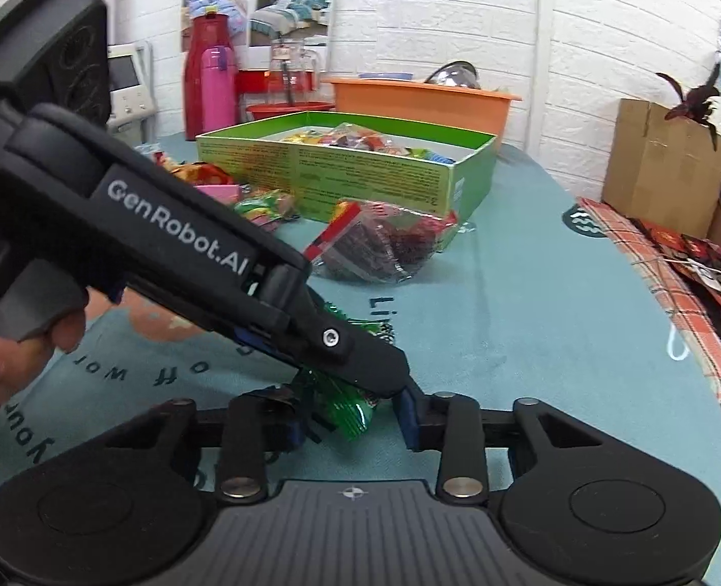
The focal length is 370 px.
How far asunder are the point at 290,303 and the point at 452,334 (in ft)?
0.45

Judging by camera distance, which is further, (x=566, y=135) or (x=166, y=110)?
(x=166, y=110)

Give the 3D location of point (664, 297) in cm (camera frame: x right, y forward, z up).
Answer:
(40.7, 38.8, -0.8)

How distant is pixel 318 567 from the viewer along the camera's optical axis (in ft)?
0.14

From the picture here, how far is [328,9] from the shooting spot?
0.63 metres

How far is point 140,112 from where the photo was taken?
0.76 metres

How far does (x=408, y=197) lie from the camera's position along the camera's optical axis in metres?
0.27

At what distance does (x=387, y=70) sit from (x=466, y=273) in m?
0.64

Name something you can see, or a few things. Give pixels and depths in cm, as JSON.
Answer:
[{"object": "orange tub", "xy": [423, 102], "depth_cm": 50.2}]

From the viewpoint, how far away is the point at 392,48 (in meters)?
0.68

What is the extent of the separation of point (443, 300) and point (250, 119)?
759mm

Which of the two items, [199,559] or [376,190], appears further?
[376,190]

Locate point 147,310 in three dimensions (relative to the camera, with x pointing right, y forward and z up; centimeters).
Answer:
(-13.2, 20.9, -1.2)

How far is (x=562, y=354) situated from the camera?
0.19m

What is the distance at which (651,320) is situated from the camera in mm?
212

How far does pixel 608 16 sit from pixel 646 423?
85.3 centimetres

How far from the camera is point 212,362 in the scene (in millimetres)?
178

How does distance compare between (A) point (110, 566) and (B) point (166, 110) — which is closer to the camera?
(A) point (110, 566)
